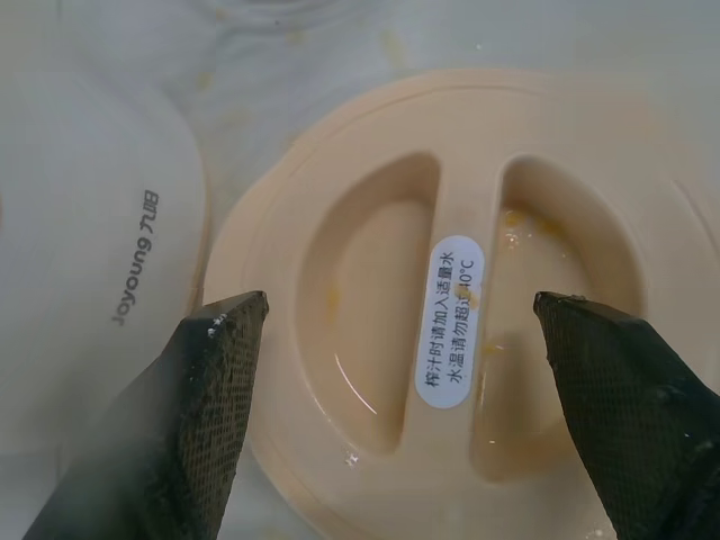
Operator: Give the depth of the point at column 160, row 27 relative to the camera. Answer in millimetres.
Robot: Around 173 mm
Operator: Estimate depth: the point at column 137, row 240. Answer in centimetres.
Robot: Around 12.2 cm
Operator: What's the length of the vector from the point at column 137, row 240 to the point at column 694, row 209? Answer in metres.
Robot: Around 0.140 m
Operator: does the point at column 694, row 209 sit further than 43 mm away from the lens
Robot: Yes
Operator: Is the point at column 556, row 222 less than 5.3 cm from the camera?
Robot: No
